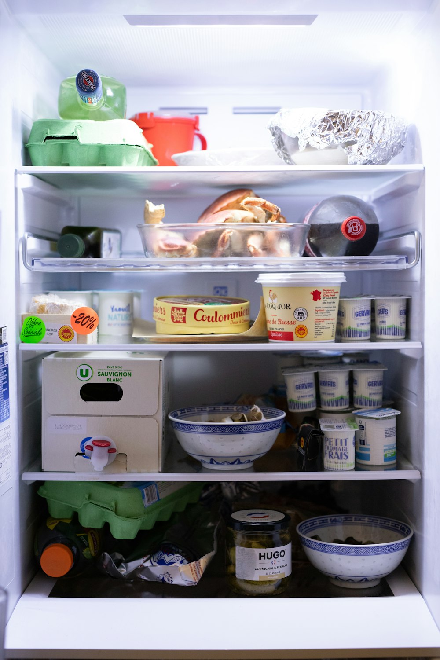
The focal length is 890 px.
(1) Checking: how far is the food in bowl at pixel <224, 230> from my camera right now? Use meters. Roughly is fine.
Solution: 1.32 m.
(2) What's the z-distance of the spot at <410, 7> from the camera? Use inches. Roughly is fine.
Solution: 48 in.
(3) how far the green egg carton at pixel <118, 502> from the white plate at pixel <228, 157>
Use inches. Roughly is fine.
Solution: 22 in.
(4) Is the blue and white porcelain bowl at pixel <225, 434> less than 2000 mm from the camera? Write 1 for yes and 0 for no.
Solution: 1
